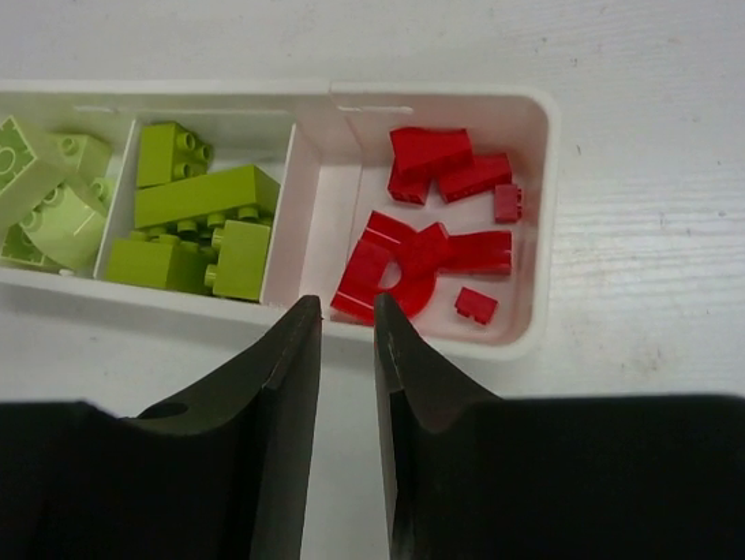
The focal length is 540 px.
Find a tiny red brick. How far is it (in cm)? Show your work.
Location: (474, 306)
Endpoints: (457, 297), (493, 314)
Size in pixels = sqrt((493 - 457)^2 + (314 - 297)^2) = 40 px
True size ≈ 1.6 cm
Depth = focal length * true size / size in pixels = 540 * 1.6 / 40 = 21.6 cm
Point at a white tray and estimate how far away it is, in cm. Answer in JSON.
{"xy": [315, 133], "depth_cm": 24.9}
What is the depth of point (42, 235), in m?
0.254
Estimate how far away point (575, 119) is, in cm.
24.9
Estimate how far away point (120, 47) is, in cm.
33.3
